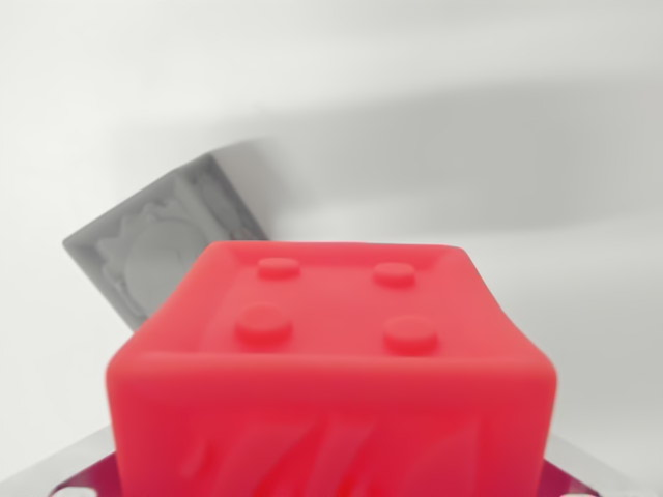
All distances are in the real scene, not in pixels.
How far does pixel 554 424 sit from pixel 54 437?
0.275m

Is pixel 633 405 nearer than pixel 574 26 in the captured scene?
No

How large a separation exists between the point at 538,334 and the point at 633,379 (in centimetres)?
5.9

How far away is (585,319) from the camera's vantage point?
0.884ft

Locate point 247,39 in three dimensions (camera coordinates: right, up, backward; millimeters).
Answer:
(-40, 92, -230)

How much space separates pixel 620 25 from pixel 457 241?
116 millimetres

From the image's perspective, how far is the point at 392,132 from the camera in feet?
0.793

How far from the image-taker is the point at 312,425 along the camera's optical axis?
6.8 centimetres

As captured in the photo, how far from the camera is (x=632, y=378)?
0.917ft

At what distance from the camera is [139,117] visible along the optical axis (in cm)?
24.1

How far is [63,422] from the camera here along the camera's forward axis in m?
0.289

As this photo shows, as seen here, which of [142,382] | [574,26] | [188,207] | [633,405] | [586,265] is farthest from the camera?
[633,405]

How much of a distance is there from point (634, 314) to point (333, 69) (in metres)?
0.193

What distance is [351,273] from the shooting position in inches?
3.70

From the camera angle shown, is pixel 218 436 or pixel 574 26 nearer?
pixel 218 436

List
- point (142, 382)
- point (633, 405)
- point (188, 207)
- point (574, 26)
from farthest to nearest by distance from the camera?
point (633, 405) → point (574, 26) → point (188, 207) → point (142, 382)

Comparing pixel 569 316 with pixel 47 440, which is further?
pixel 47 440

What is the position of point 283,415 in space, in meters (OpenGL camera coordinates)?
(-0.007, -0.021, -0.067)

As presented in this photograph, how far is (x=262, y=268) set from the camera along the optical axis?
0.091 meters

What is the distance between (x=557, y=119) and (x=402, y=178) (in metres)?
0.074

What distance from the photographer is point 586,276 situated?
263 mm

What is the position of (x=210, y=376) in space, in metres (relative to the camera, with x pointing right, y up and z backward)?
(-0.016, -0.016, -0.066)
